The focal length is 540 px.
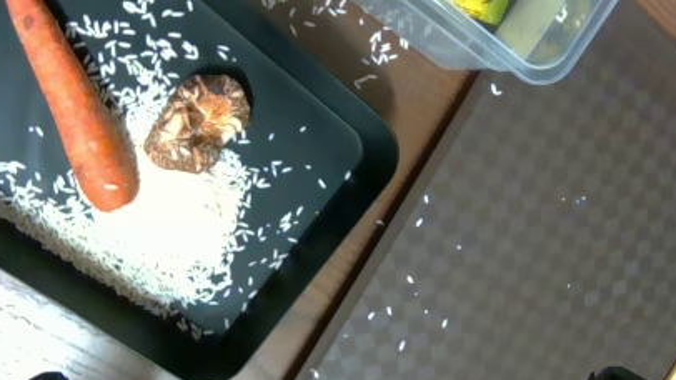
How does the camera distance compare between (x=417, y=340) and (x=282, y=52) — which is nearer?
(x=282, y=52)

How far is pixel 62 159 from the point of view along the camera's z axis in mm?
305

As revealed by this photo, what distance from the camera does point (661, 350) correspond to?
0.42 m

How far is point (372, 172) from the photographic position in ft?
1.10

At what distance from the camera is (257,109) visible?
0.33 m

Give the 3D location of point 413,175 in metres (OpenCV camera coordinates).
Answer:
(0.050, -0.009, 0.358)

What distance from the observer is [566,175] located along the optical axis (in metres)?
0.38

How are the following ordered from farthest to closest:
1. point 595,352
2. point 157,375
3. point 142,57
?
1. point 595,352
2. point 157,375
3. point 142,57

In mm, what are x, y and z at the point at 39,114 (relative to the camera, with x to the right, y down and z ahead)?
(-167, -42, 300)

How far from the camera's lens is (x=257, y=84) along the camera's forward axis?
32.5cm

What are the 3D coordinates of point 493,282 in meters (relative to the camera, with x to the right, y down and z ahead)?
(0.110, 0.065, 0.381)

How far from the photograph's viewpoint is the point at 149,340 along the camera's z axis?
0.31 meters

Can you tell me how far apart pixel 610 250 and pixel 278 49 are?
28.1 centimetres

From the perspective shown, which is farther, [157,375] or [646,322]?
[646,322]

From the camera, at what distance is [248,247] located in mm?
337

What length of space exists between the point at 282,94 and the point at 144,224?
0.371 feet

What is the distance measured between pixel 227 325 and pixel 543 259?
22.6 cm

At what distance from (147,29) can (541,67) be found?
213 mm

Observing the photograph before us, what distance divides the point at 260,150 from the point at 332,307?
0.11 meters

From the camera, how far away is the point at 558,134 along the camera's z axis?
0.38 metres

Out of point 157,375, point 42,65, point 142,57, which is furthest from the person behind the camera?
point 157,375

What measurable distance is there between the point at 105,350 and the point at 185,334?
50 mm

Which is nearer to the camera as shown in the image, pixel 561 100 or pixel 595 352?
pixel 561 100
